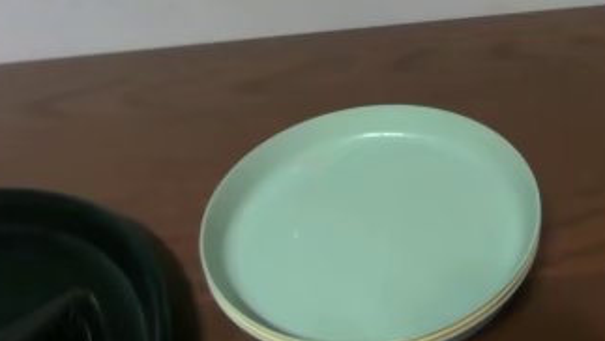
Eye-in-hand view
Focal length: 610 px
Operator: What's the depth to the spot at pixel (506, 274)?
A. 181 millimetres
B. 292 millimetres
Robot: B. 292 millimetres
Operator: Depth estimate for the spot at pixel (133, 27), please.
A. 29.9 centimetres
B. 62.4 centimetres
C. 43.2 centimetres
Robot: B. 62.4 centimetres
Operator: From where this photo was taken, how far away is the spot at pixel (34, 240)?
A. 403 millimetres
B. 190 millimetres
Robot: A. 403 millimetres
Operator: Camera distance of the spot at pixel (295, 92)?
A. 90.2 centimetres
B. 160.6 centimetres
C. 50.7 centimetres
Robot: C. 50.7 centimetres
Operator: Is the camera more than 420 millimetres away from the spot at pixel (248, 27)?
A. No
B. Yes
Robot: B. Yes
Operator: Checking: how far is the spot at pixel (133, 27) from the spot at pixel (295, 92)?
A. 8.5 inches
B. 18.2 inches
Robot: A. 8.5 inches
